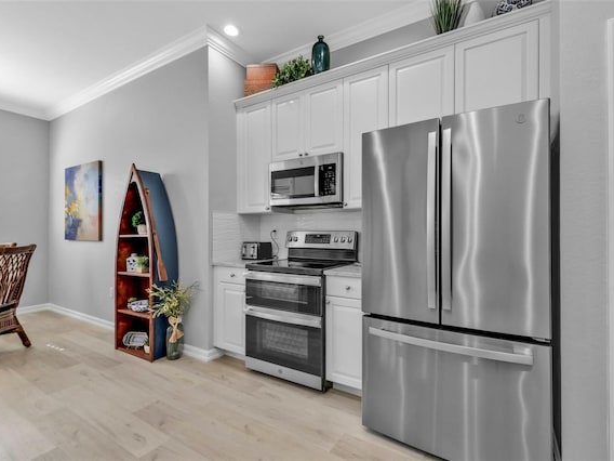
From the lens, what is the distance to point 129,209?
10.7 ft

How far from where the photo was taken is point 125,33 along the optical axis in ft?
9.93

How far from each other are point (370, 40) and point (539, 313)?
8.04 ft

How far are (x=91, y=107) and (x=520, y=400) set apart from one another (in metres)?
5.20

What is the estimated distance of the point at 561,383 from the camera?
1.36 metres

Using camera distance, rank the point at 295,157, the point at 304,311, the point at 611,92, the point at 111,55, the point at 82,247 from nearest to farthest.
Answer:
the point at 611,92 → the point at 304,311 → the point at 295,157 → the point at 111,55 → the point at 82,247

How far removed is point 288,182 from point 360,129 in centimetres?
76

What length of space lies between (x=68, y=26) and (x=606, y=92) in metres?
3.86

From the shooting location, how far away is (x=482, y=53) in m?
2.04

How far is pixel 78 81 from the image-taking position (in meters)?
4.05

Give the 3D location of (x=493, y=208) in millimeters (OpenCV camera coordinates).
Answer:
(856, -101, 1470)

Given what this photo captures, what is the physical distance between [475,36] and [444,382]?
2082mm

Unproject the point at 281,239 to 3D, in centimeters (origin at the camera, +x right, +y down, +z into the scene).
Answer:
(-25, 9, 331)

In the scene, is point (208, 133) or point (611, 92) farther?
point (208, 133)

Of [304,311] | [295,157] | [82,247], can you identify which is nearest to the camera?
[304,311]

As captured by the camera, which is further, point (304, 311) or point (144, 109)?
point (144, 109)

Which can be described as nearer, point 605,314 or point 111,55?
point 605,314

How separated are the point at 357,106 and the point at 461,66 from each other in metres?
0.77

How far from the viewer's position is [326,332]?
7.64 feet

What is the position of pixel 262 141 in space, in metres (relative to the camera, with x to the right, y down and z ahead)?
(-0.42, -0.84, 3.12)

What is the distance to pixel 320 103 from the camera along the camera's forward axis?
2.75 meters

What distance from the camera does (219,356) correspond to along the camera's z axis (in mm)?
3064

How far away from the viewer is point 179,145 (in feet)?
10.6
